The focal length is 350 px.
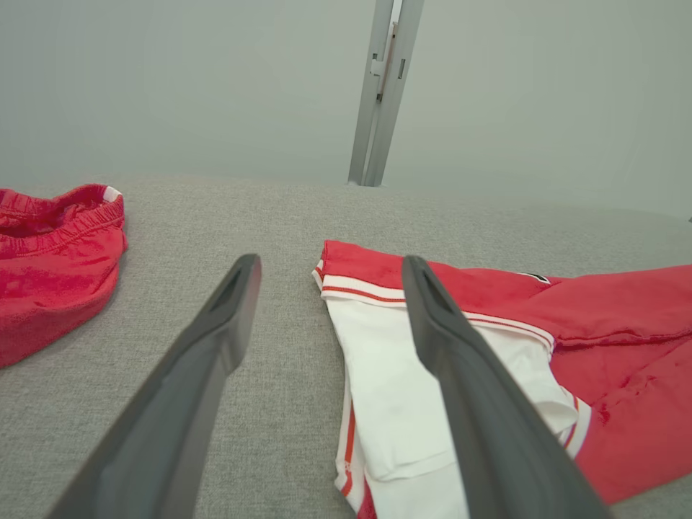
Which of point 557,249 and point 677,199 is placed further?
point 677,199

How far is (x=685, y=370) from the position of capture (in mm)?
259

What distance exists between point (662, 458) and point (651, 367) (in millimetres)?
72

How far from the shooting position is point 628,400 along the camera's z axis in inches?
9.21

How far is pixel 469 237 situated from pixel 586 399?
0.192m

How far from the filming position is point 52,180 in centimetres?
39.0

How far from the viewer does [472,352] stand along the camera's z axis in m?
0.077

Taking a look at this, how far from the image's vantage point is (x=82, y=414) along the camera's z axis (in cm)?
18.2

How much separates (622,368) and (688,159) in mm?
977

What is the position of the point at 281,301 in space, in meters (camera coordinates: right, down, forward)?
(-0.049, 0.032, 0.266)

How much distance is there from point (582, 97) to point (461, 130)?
0.265 metres

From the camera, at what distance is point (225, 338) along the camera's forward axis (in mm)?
76

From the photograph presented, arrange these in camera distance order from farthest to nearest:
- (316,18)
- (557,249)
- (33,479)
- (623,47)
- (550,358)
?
(623,47)
(316,18)
(557,249)
(550,358)
(33,479)

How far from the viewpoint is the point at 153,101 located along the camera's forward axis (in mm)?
640

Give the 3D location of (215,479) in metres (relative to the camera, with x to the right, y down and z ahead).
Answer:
(-0.065, 0.111, 0.173)

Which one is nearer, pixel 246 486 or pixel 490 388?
pixel 490 388

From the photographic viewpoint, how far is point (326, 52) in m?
0.639

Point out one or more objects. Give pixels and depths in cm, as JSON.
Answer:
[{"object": "garment", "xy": [616, 360], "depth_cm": 26.9}]
